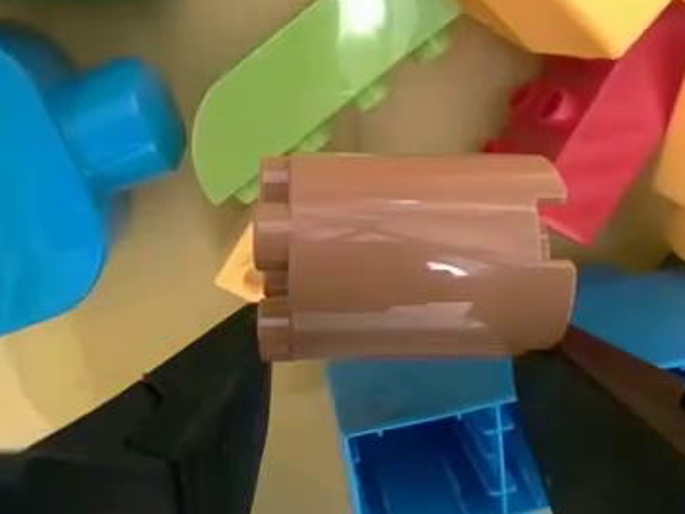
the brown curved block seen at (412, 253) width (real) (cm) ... 2.8
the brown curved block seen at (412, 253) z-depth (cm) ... 8.3
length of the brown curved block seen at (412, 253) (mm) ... 40
